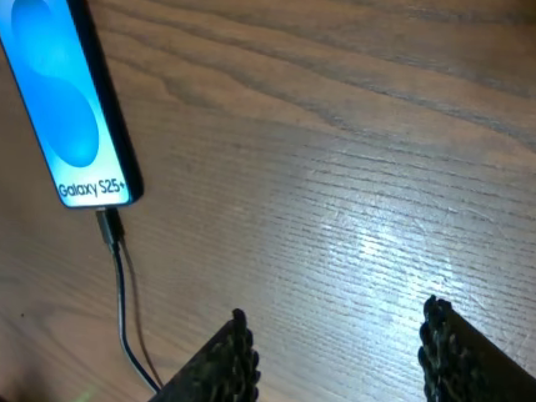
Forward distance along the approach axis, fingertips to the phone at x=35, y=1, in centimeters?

18.1 cm

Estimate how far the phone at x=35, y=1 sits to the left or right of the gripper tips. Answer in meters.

0.165 m left

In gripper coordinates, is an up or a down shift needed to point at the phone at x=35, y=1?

up

